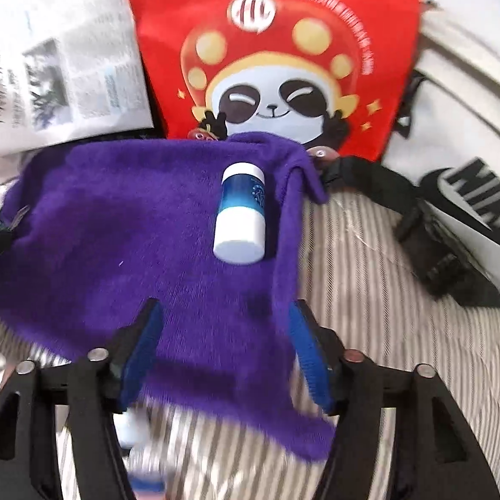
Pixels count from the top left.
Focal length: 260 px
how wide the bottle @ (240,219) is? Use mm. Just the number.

33

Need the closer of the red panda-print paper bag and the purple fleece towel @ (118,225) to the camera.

red panda-print paper bag

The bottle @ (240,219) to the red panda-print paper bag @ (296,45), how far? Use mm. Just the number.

142

